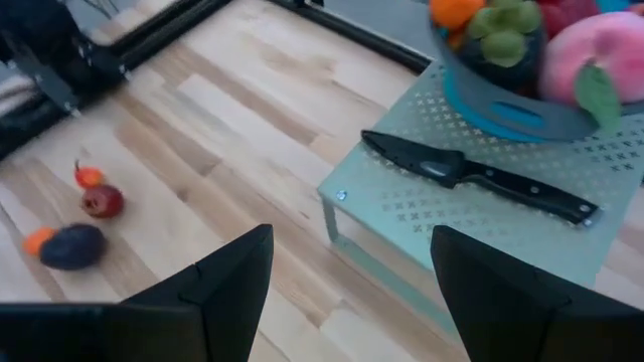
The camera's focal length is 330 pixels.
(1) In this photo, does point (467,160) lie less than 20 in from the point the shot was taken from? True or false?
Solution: true
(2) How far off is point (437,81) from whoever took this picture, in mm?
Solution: 350 mm
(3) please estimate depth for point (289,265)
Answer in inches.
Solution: 15.9 in
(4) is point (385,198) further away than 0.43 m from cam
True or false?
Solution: false
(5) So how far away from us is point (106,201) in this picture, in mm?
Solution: 427 mm
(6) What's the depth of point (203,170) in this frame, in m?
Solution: 0.483 m
